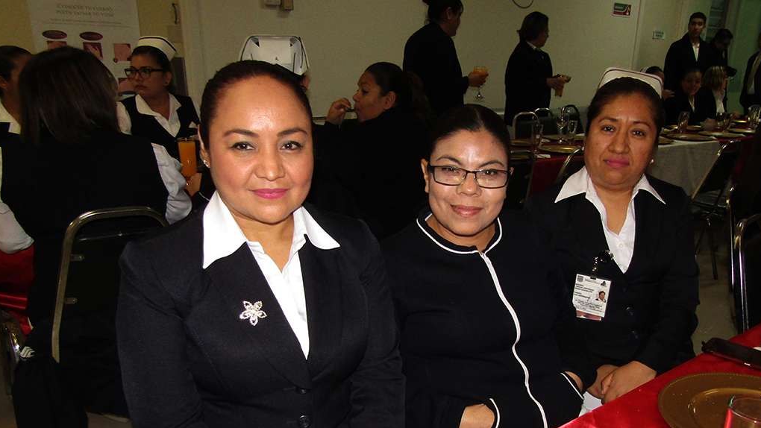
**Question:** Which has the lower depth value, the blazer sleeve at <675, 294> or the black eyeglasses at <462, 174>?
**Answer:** the black eyeglasses

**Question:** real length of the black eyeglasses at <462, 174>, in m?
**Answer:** 0.136 m

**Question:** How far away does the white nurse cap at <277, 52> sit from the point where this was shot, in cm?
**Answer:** 188.5 cm

